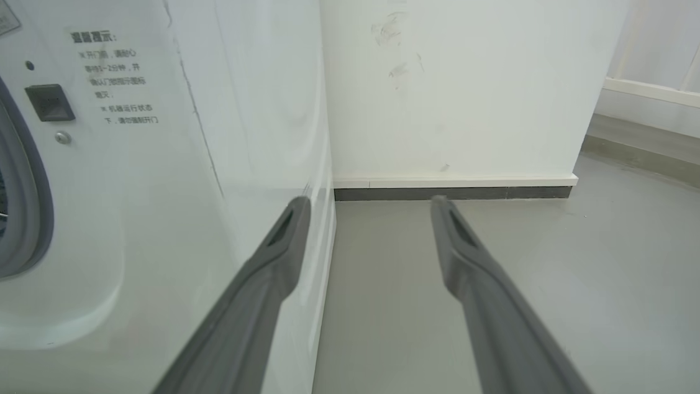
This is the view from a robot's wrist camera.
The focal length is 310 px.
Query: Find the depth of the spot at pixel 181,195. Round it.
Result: 8 in.
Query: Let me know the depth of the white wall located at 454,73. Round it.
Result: 28 in.
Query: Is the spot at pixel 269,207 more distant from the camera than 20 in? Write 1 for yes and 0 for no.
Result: 0
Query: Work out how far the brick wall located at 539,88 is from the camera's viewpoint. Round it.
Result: No brick wall in view.
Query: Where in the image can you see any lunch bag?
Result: Not found.
